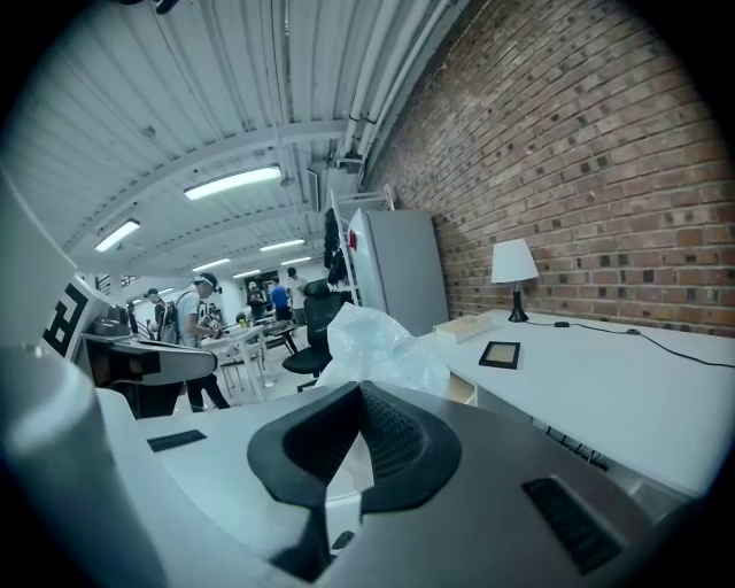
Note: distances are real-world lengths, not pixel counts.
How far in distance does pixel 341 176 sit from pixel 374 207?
92.4cm

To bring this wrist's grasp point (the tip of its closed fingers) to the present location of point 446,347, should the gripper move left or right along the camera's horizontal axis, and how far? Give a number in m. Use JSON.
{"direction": "right", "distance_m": 0.332}

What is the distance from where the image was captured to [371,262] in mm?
1113

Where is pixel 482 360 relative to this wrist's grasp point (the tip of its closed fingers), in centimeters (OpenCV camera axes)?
(37.3, 15.7, 35.4)

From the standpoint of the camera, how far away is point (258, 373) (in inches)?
84.04

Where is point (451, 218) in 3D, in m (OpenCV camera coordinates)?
(0.617, -0.528, 1.109)

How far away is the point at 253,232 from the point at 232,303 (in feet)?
6.364

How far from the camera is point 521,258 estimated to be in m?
0.586

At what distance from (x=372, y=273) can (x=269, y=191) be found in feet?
8.577

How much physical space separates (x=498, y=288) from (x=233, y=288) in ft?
17.140

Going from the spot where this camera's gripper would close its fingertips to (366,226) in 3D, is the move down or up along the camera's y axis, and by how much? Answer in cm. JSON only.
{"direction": "up", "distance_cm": 48.5}

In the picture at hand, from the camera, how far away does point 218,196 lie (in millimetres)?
2063

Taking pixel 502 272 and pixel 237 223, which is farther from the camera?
pixel 237 223

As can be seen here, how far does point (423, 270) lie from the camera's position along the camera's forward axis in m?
1.206

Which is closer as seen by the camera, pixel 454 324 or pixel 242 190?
pixel 454 324

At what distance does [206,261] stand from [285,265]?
91.00 inches

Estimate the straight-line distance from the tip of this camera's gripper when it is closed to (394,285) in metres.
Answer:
1.067

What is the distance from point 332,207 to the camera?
159.9cm

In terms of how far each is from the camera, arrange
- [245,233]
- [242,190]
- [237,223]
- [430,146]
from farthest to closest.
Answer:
1. [245,233]
2. [237,223]
3. [242,190]
4. [430,146]

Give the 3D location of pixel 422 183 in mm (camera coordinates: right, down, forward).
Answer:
(477, -925, 1285)

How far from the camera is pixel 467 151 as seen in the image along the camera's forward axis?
791 mm

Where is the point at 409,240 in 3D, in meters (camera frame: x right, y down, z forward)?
(0.309, -0.367, 1.175)

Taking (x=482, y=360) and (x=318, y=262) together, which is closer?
(x=482, y=360)

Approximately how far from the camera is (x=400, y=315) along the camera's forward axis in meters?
1.164

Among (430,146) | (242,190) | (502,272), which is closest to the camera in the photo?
(502,272)

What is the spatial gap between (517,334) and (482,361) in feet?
0.856

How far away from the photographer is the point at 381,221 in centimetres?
112.0
